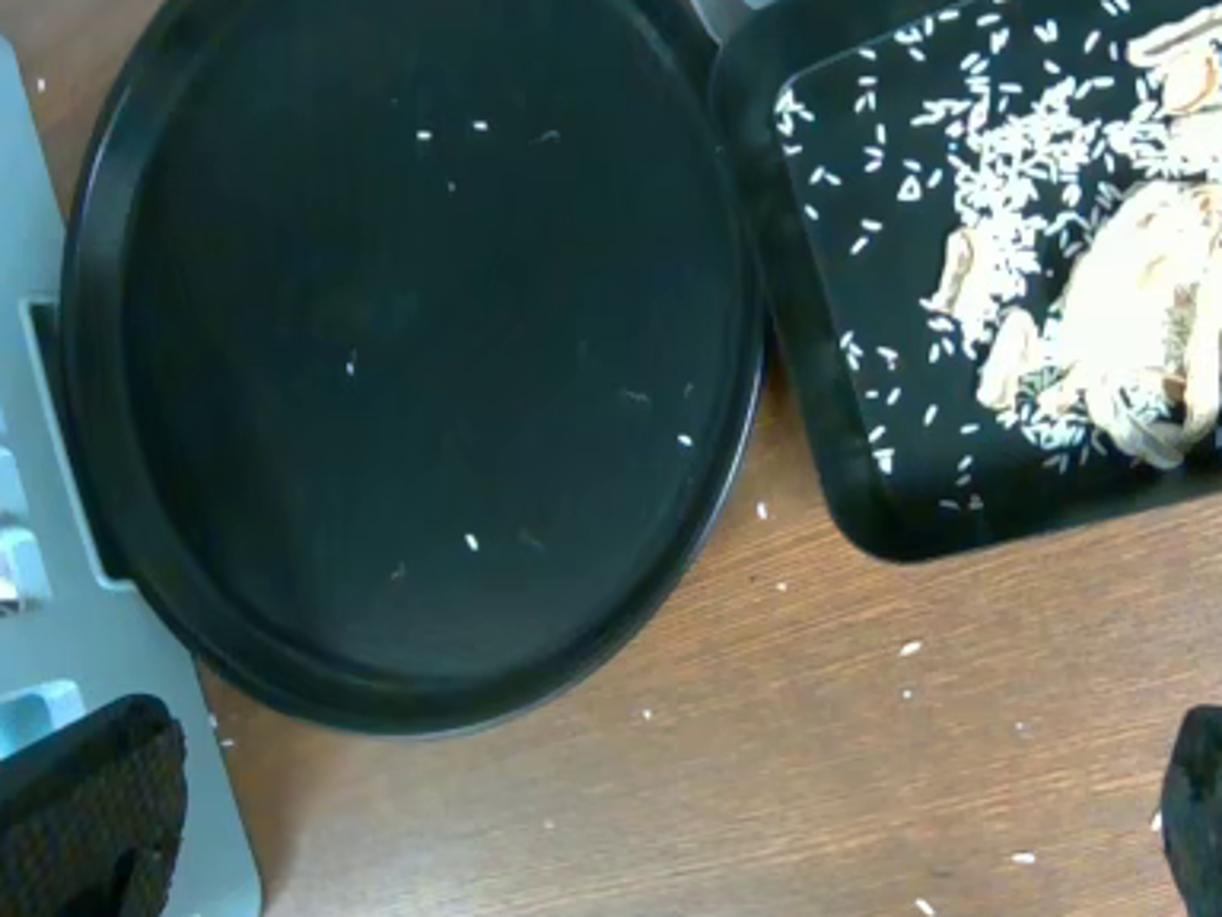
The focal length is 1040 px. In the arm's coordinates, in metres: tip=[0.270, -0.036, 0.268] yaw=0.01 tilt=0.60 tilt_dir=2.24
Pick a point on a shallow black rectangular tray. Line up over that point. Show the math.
Shallow black rectangular tray: at (959, 469)
Where the gripper would land: (991, 509)
Gap right in the image ≈ -0.010 m
Gap up in the image ≈ 0.013 m
Image right, in the arm's axes = (cos(yaw), sin(yaw)) = (cos(0.01), sin(0.01)) = (1.000, 0.010)
Image up, in the arm's axes = (-sin(yaw), cos(yaw)) = (-0.010, 1.000)
Move = gap right * image right + gap up * image up = -0.010 * (1.000, 0.010) + 0.013 * (-0.010, 1.000) = (-0.010, 0.013) m
Target = tip + move = (0.270, -0.036) + (-0.010, 0.013) = (0.260, -0.023) m
Length of the move = sqrt((-0.010)^2 + 0.013^2) = 0.016 m
Already lined up (within 0.02 m)? 0.016 < 0.02, so yes
